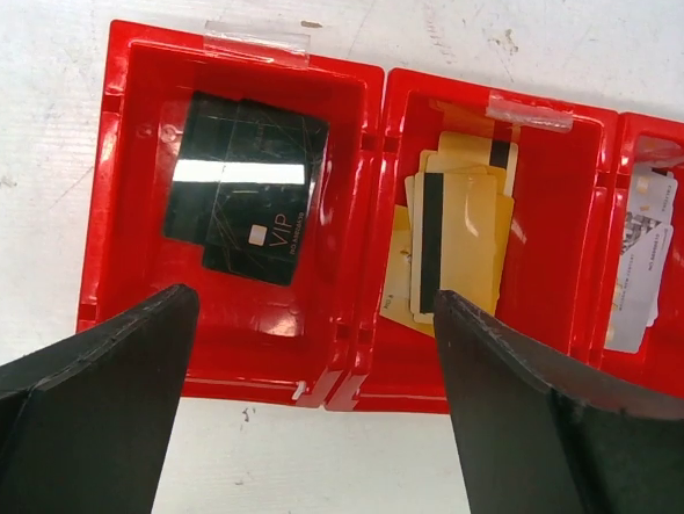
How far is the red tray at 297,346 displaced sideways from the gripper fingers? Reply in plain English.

With respect to the gripper tips, the lateral displacement of the red tray at 297,346 is 1.5 cm to the left.

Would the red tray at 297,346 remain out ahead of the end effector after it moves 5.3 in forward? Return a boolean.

false

